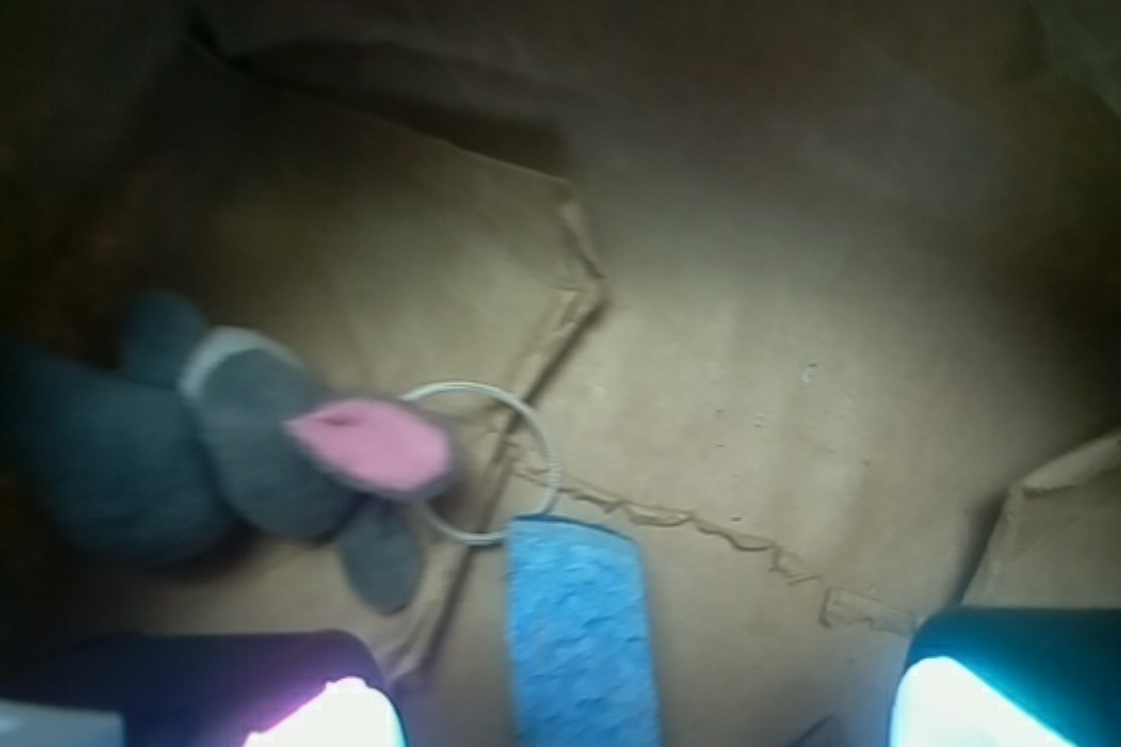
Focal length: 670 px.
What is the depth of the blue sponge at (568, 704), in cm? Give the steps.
Actual span ≈ 2.5 cm
Edges: (514, 710), (656, 697)
Span in pixels = √((656 - 514)² + (710 - 697)²) = 143 px
Distance = focal length × actual span / span in pixels = 670 × 2.5 / 143 = 11.7 cm
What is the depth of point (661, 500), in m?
0.139
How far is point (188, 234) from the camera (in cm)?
14.1
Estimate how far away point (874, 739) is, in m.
0.134
